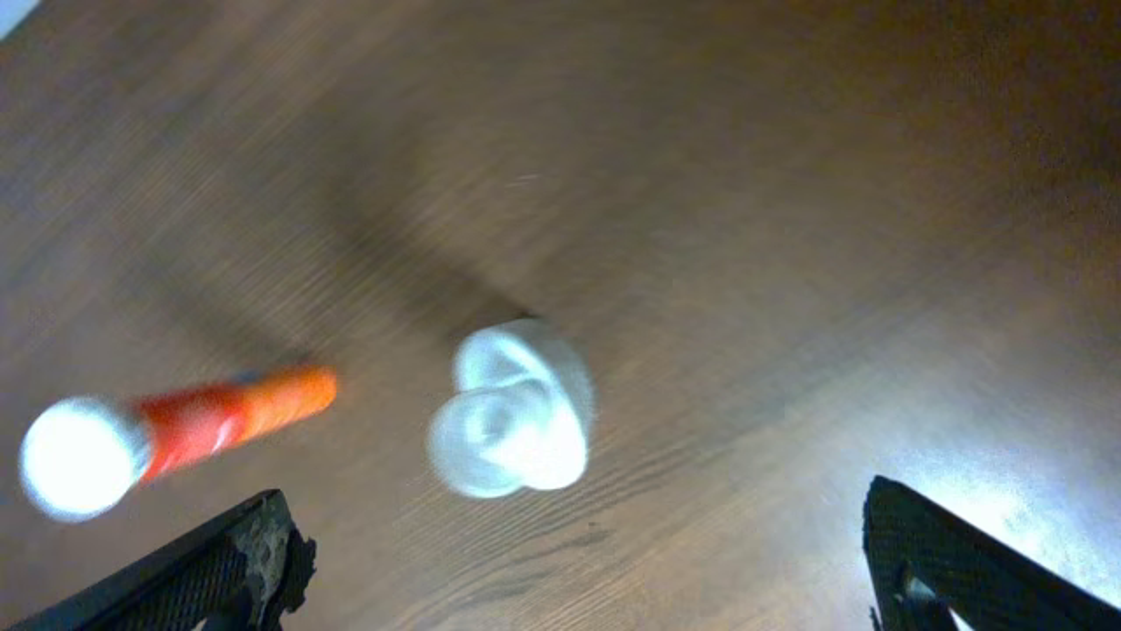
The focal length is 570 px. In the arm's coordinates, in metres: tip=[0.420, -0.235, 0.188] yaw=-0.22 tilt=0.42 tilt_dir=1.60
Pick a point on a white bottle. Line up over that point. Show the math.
White bottle: pixel (512, 428)
Spot straight below the gripper: (598, 374)
Error right in the picture: about -0.019 m
Error up in the picture: about 0.002 m
Picture right, in the arm's axes = (cos(yaw), sin(yaw)) = (cos(-0.22), sin(-0.22)) = (0.976, -0.218)
Picture up, in the arm's axes = (-sin(yaw), cos(yaw)) = (0.218, 0.976)
Move = error right * picture right + error up * picture up = -0.019 * (0.976, -0.218) + 0.002 * (0.218, 0.976) = (-0.018, 0.006) m
New position = tip + move = (0.420, -0.235) + (-0.018, 0.006) = (0.402, -0.229) m
Distance to move = sqrt((-0.018)^2 + 0.006^2) = 0.019 m
Already lined up (within 0.02 m)? 0.019 < 0.02, so yes
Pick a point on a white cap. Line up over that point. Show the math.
White cap: pixel (88, 447)
Spot straight below the gripper: (598, 374)
Error right in the picture: about -0.147 m
Error up in the picture: about -0.008 m
Picture right, in the arm's axes = (cos(yaw), sin(yaw)) = (cos(-0.22), sin(-0.22)) = (0.976, -0.218)
Picture up, in the arm's axes = (-sin(yaw), cos(yaw)) = (0.218, 0.976)
Move = error right * picture right + error up * picture up = -0.147 * (0.976, -0.218) + (-0.008) * (0.218, 0.976) = (-0.145, 0.024) m
New position = tip + move = (0.420, -0.235) + (-0.145, 0.024) = (0.275, -0.211) m
Distance to move = sqrt((-0.145)^2 + 0.024^2) = 0.147 m
Already lined up (within 0.02 m)? 0.147 >= 0.02, so no
